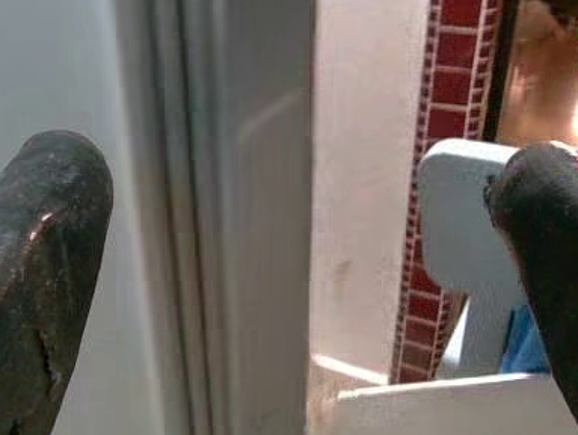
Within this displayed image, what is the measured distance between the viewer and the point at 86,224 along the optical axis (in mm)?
83

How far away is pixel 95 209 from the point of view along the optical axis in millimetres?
87

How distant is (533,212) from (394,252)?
0.86 meters

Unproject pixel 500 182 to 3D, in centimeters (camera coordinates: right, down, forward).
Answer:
(3.5, -0.6, 10.3)

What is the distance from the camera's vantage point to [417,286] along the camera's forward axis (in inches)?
36.58

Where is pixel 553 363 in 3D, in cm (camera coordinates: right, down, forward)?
(3.7, 2.0, 8.8)

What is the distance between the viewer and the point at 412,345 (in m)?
0.99

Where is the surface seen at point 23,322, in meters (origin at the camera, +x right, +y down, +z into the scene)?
(-0.028, 0.011, 0.064)

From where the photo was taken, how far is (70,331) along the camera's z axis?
0.08 meters

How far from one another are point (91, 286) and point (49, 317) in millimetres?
15

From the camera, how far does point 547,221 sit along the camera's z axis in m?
0.09

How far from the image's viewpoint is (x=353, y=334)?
104.7 centimetres

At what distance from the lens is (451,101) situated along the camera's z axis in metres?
0.77

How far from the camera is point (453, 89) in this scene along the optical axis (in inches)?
30.03

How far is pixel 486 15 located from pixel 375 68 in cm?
16.3
